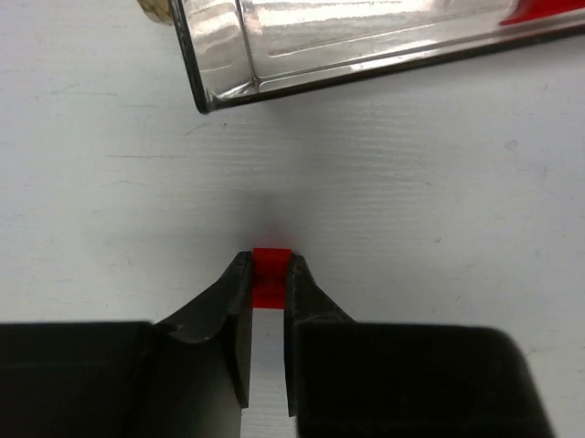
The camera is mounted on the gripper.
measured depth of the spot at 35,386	1.2 in
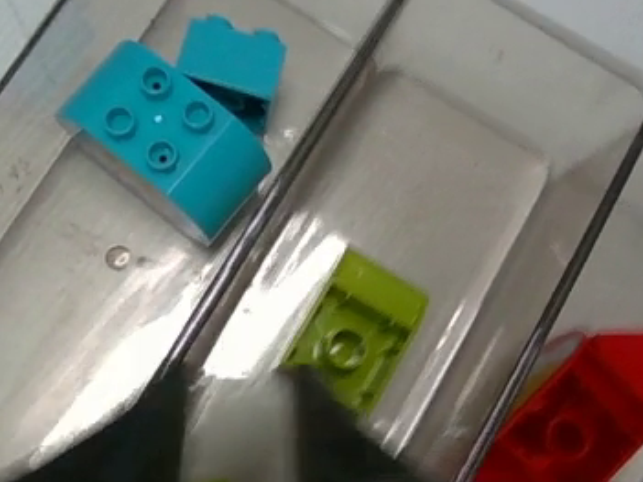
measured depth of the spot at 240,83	8.8 in
